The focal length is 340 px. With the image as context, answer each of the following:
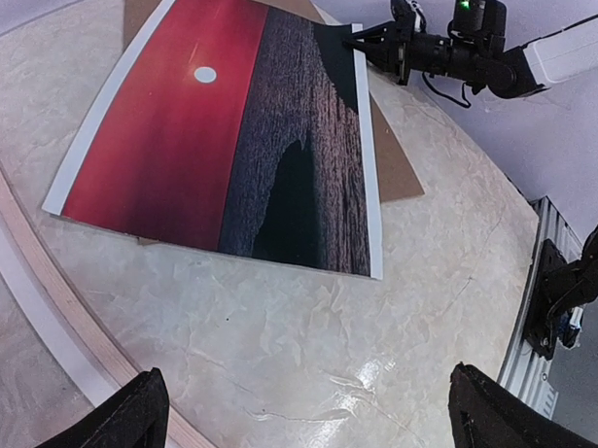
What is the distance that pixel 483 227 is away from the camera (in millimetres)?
405

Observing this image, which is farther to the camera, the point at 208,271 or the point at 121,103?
the point at 121,103

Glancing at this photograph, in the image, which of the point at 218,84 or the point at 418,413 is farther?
the point at 218,84

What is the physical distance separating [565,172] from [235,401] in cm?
61.7

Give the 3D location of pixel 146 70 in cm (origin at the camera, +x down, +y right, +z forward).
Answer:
(-16.3, -16.3, 31.6)

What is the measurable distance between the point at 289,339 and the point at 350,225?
0.408ft

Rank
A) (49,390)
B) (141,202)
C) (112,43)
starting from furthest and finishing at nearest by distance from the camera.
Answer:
(112,43), (141,202), (49,390)

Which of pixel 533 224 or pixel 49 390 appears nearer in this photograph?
pixel 49 390

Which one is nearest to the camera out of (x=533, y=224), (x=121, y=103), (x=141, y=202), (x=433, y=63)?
(x=141, y=202)

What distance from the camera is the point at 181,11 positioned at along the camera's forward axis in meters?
0.378

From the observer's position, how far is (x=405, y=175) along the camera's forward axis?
0.384 meters

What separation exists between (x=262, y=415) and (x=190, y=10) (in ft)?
1.543

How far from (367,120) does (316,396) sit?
311mm

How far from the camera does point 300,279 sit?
28.2 cm

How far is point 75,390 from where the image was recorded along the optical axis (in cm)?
18.2

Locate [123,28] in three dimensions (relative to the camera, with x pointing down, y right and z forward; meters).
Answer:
(-0.236, -0.214, 0.332)

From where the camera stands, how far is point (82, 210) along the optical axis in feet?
0.776

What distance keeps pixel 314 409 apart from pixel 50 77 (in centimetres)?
40.4

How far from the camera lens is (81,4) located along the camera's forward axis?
1.076 ft

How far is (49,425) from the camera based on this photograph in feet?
0.533

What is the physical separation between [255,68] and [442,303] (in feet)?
1.093

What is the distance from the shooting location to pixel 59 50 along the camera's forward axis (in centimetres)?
28.8

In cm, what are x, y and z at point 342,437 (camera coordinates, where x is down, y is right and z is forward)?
(16.9, 3.4, 23.4)
